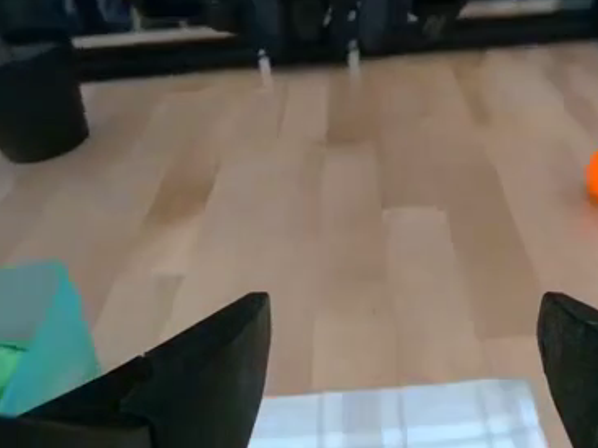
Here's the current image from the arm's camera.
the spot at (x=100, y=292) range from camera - 0.374 m.
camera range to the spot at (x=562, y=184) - 0.394 m.
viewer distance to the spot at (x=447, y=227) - 0.373 m.
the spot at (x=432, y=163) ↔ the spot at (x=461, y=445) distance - 0.262 m.
